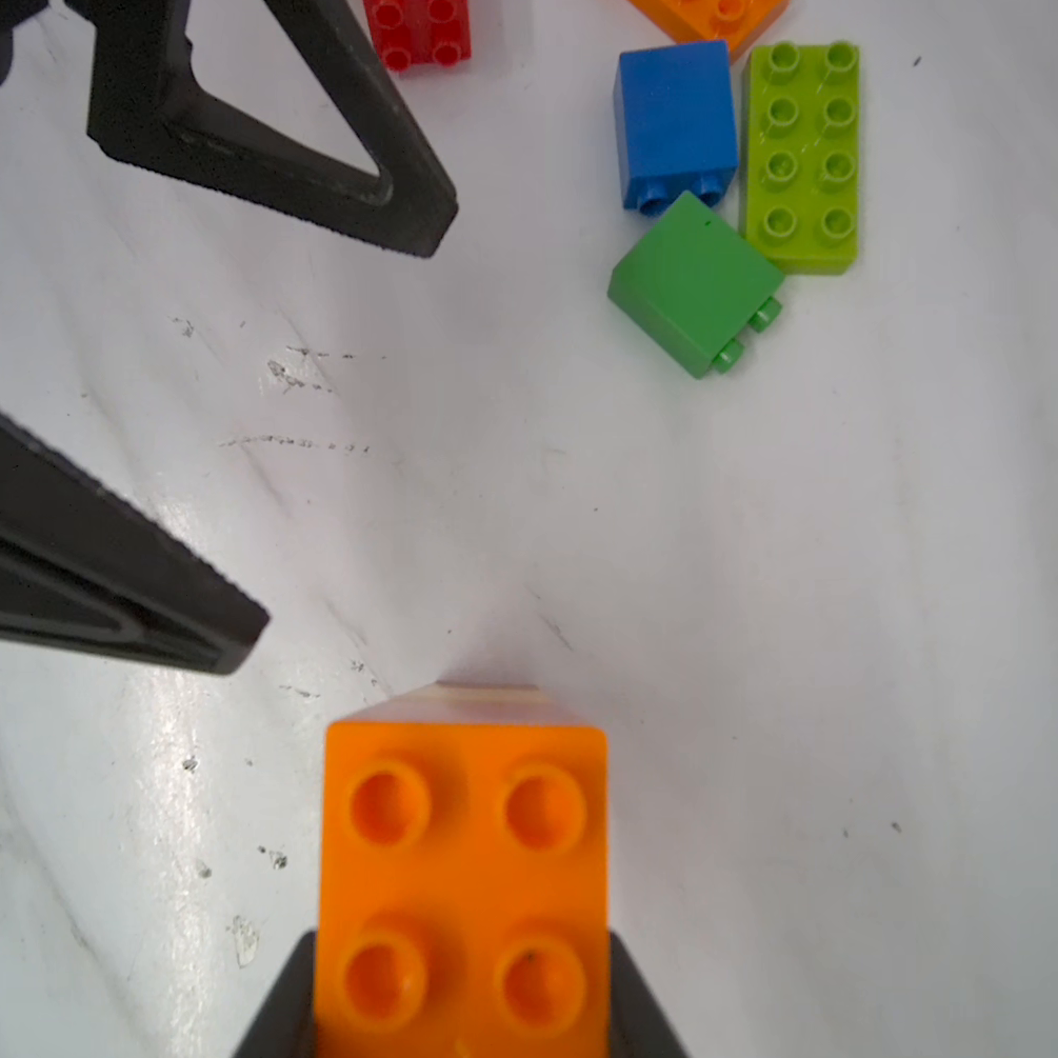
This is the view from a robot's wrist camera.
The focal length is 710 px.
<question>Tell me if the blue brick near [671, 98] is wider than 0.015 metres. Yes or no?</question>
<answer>Yes.</answer>
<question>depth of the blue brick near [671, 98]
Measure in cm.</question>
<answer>20.8</answer>
